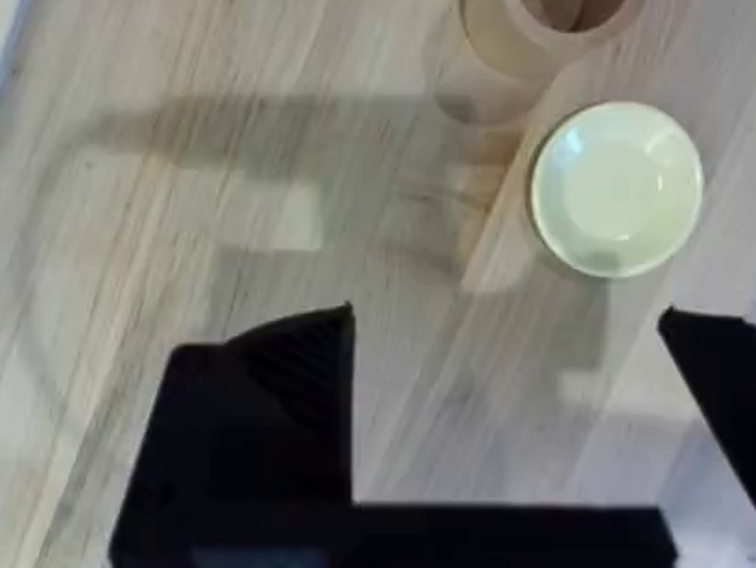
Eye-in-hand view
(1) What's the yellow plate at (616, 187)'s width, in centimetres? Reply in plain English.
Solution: The real-world width of the yellow plate at (616, 187) is close to 8.1 centimeters.
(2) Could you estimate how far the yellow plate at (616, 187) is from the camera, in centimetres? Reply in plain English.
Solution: The yellow plate at (616, 187) lies at roughly 31.3 centimeters from the camera.
